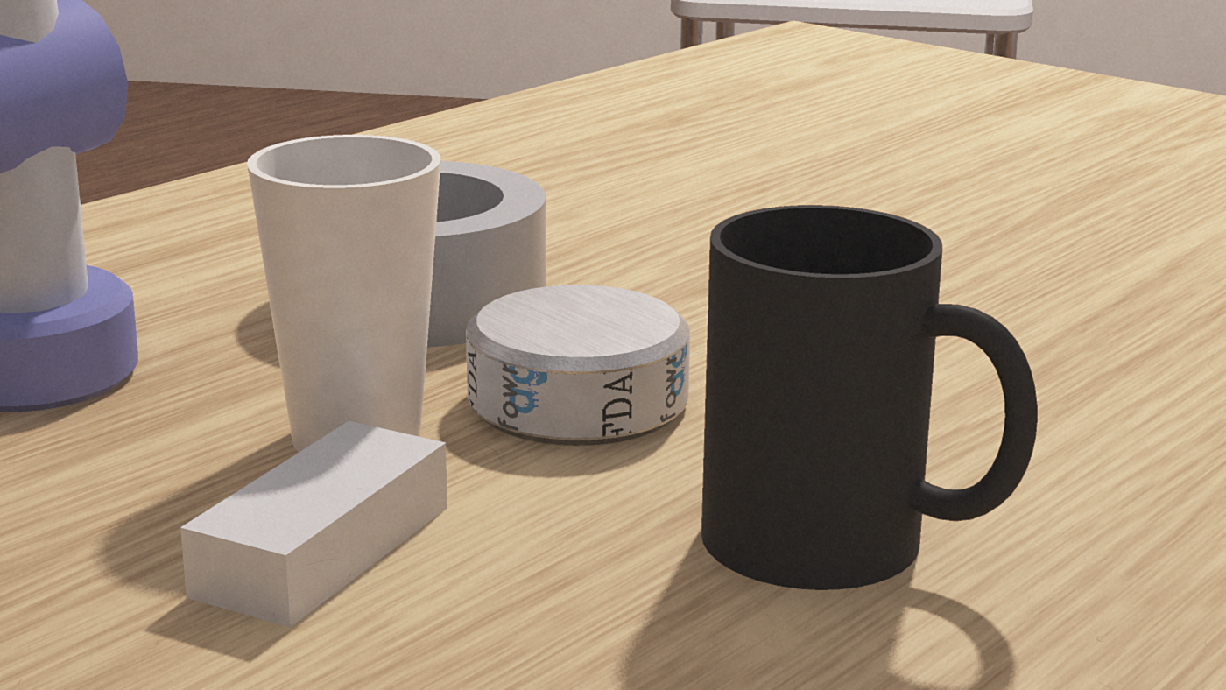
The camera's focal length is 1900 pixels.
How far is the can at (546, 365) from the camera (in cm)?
70.5
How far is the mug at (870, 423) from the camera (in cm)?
61.5
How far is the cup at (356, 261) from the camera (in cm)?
69.8
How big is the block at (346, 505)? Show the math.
True span ≈ 9.9 cm
Opposite edges: (198, 600), (445, 443)
Span in the image = √((445 − 198)² + (600 − 443)²) = 293 px
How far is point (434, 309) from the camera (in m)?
0.78
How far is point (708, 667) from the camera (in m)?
0.55
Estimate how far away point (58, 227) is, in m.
0.72
